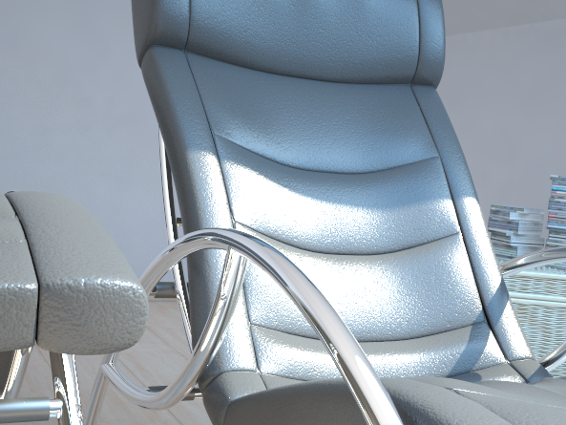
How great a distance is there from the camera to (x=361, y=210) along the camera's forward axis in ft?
5.73

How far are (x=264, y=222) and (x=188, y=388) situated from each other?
0.38 metres

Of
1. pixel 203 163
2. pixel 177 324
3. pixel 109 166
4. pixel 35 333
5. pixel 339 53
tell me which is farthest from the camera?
pixel 109 166

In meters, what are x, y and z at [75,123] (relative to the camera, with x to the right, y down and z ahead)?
(-0.97, -0.41, 4.09)

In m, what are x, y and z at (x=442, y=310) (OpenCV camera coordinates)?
(0.32, 0.20, 1.67)

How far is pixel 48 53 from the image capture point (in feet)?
13.2

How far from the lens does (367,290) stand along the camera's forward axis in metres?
1.64

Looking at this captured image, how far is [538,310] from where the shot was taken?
244cm

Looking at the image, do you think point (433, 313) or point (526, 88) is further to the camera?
point (526, 88)

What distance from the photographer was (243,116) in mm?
1742

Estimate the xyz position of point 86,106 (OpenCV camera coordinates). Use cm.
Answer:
(-92, -50, 410)

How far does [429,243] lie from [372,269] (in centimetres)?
16

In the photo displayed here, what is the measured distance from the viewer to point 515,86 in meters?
4.03

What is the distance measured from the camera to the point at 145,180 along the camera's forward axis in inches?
167

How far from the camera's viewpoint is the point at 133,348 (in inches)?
129

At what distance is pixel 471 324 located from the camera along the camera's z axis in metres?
1.67

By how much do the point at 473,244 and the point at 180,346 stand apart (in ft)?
6.09

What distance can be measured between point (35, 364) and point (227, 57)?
5.16 ft

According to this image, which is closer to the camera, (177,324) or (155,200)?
(177,324)

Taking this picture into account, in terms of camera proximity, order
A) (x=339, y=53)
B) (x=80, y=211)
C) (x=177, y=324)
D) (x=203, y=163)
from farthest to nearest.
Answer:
(x=177, y=324)
(x=339, y=53)
(x=203, y=163)
(x=80, y=211)

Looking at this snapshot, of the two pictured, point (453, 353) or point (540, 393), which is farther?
point (453, 353)

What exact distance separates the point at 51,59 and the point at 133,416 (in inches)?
84.0

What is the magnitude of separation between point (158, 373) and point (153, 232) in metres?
1.45
